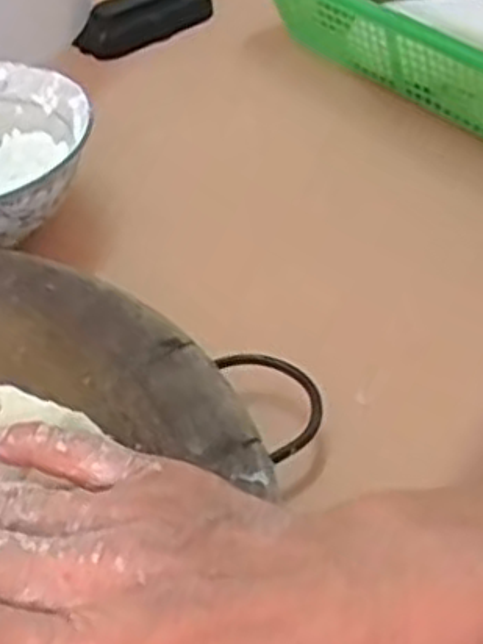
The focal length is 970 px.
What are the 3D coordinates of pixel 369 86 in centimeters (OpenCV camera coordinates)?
(8.4, -15.6, 64.4)

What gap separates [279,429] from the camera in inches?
17.41

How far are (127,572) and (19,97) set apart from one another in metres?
0.389

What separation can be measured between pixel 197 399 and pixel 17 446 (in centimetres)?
12.5

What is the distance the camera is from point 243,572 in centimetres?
25.1

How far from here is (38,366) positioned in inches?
16.18

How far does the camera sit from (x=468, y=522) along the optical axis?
265 mm

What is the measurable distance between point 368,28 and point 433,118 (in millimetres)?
70

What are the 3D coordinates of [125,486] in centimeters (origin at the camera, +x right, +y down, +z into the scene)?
(-3.3, 4.6, 27.1)

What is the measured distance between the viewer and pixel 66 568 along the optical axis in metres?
0.250

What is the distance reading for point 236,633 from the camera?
0.242 metres

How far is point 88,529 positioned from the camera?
26.0cm

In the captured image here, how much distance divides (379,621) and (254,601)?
0.033 m

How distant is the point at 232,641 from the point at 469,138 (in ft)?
1.419

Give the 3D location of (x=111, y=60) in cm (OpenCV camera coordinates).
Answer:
(-9.7, -19.5, 71.5)

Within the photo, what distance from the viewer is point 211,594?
24.4 centimetres

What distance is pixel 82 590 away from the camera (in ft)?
0.805
